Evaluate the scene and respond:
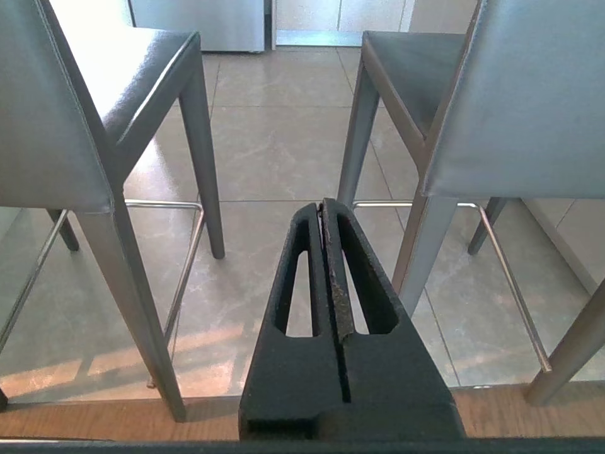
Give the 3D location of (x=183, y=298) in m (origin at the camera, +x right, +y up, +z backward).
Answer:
(-0.296, -0.179, -1.005)

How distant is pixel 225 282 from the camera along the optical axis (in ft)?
3.45

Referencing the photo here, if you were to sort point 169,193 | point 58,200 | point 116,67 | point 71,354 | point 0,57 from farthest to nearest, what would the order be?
point 169,193 → point 71,354 → point 116,67 → point 58,200 → point 0,57

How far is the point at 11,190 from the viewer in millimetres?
384

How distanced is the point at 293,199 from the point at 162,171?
0.46 metres

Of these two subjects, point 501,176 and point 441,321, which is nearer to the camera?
point 501,176

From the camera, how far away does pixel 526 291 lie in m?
1.09

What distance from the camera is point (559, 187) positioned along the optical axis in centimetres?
46.6

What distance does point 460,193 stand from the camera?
0.47 m

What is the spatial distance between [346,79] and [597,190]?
5.328 ft

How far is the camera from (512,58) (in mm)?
360

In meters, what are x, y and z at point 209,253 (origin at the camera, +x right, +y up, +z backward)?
(-0.257, -0.073, -1.119)

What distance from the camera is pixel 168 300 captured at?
3.265 feet

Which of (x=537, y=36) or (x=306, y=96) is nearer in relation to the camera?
(x=537, y=36)

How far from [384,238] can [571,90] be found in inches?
32.81

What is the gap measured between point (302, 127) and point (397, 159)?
0.40m

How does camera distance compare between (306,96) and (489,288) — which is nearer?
(489,288)

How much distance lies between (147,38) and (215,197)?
36.6 centimetres

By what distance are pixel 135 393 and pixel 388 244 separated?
29.56 inches

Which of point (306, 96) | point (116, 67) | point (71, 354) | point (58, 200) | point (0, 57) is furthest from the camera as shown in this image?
point (306, 96)

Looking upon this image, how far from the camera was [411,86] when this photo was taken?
1.955ft

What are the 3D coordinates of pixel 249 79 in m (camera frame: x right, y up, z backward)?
(-0.248, 0.687, -1.888)

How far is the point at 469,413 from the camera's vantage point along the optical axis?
0.85 m
